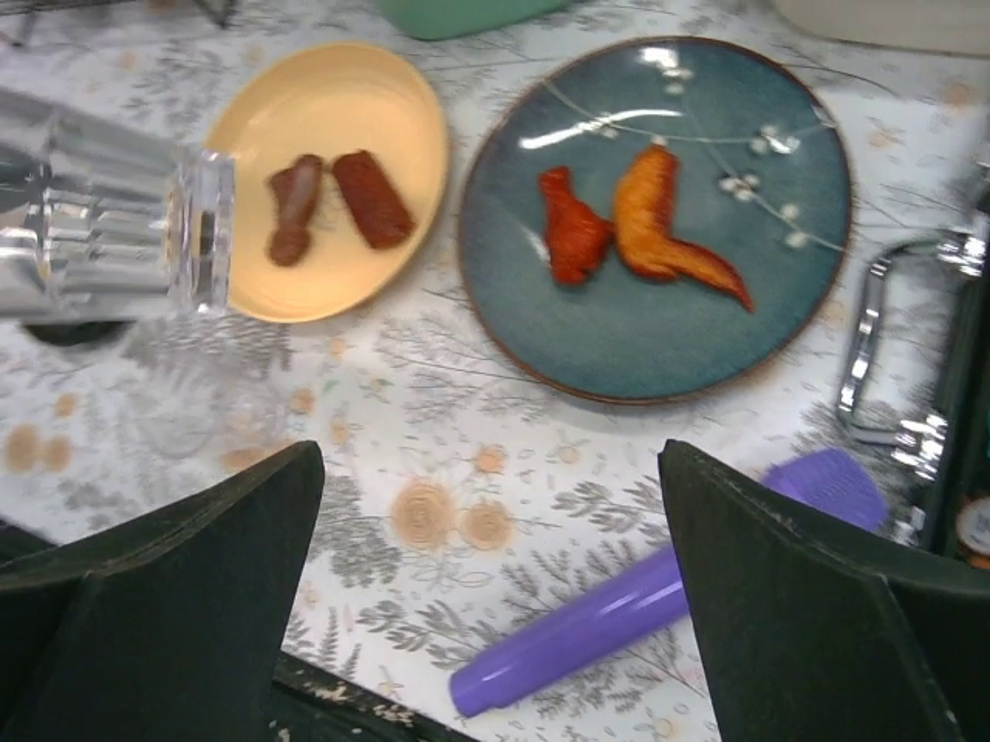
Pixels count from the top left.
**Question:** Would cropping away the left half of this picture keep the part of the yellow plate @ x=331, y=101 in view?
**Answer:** No.

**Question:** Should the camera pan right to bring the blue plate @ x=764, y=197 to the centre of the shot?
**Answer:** Yes.

